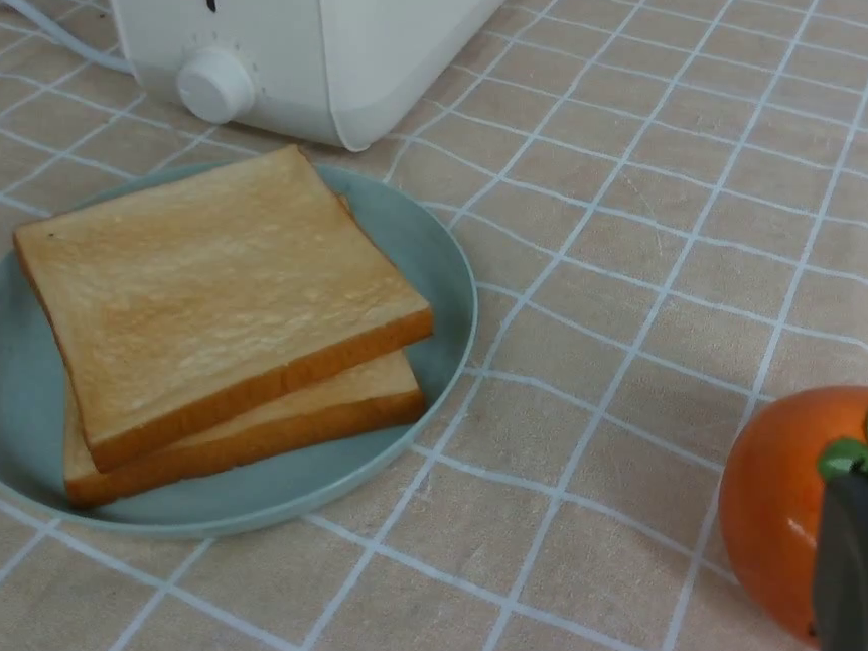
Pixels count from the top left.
If the boxy cream-white toaster swapped spots with whatever lies at the centre of the frame, would the centre item head right or left? -> left
When handing tools across in bottom-to-top image order, which of the boxy cream-white toaster or the toast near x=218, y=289 passes over last? -> the boxy cream-white toaster
